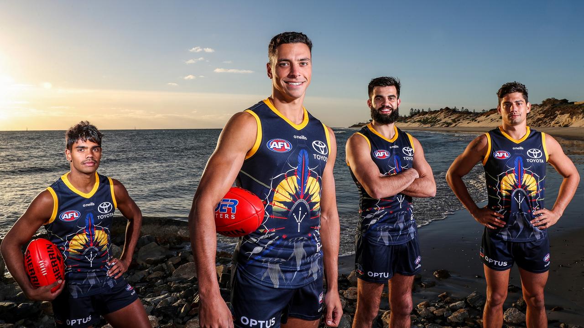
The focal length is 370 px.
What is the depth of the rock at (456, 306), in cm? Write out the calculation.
Opposite edges: (449, 308), (465, 303)
Actual size ≈ 23.0 cm
Size in pixels = √((465 − 449)² + (308 − 303)²) = 17 px
Depth = focal length × actual size / size in pixels = 370 × 23.0 / 17 = 500.6 cm
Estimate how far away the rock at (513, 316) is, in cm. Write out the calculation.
Opposite edges: (503, 316), (525, 316)
Actual size ≈ 27.5 cm
Size in pixels = 525 − 503 = 22 px
Depth = focal length × actual size / size in pixels = 370 × 27.5 / 22 = 462.5 cm
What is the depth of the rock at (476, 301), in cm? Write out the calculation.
Opposite edges: (465, 300), (485, 300)
Actual size ≈ 27.2 cm
Size in pixels = 485 − 465 = 20 px
Depth = focal length × actual size / size in pixels = 370 × 27.2 / 20 = 503.2 cm
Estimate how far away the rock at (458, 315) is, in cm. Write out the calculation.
Opposite edges: (447, 321), (467, 311)
Actual size ≈ 28.3 cm
Size in pixels = √((467 − 447)² + (321 − 311)²) = 22 px
Depth = focal length × actual size / size in pixels = 370 × 28.3 / 22 = 476.0 cm
